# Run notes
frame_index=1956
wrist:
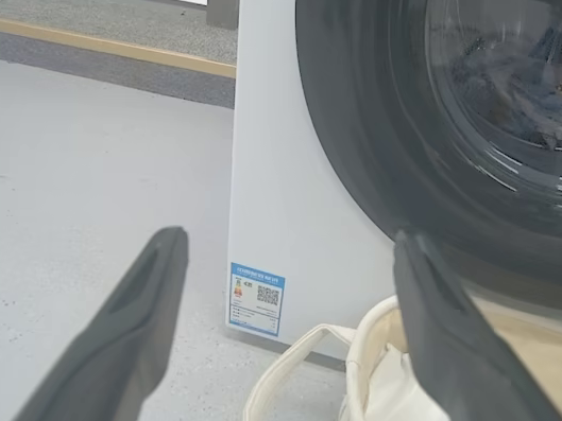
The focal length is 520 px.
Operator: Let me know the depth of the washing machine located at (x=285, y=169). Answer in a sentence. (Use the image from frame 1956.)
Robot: The distance from the camera to the washing machine located at (x=285, y=169) comes out to 527 millimetres.
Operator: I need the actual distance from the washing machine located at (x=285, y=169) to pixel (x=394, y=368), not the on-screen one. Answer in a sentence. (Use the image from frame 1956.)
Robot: The Euclidean distance from the washing machine located at (x=285, y=169) to pixel (x=394, y=368) measures 239 millimetres.
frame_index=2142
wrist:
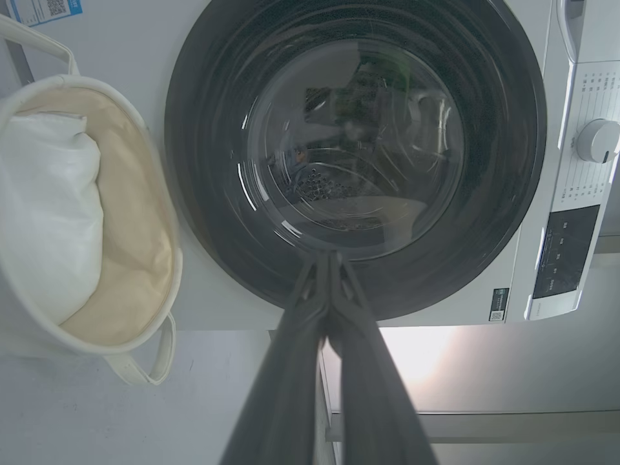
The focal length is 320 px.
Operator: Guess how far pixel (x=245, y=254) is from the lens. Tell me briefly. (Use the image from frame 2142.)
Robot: The image puts pixel (x=245, y=254) at a depth of 484 millimetres.
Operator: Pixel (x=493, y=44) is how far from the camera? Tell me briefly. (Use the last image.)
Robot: In camera coordinates, pixel (x=493, y=44) has a depth of 323 millimetres.
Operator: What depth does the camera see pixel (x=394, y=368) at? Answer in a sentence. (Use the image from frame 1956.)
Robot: The estimated depth of pixel (x=394, y=368) from the camera is 555 millimetres.
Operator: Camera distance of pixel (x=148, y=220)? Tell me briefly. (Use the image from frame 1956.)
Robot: The distance between the lens and pixel (x=148, y=220) is 941 millimetres.
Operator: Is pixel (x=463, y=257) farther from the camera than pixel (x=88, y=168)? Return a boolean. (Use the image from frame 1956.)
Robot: false
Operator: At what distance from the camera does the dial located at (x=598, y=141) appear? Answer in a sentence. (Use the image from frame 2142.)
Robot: In camera coordinates, the dial located at (x=598, y=141) has a depth of 360 millimetres.
